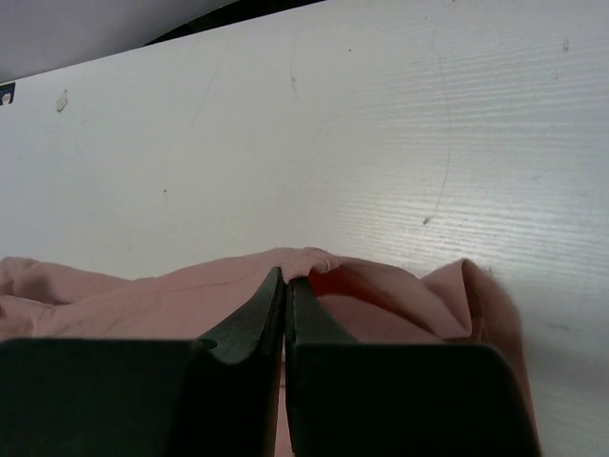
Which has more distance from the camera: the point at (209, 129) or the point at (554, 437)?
The point at (209, 129)
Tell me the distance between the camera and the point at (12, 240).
About 21.3 in
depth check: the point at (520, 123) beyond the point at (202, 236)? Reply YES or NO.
NO
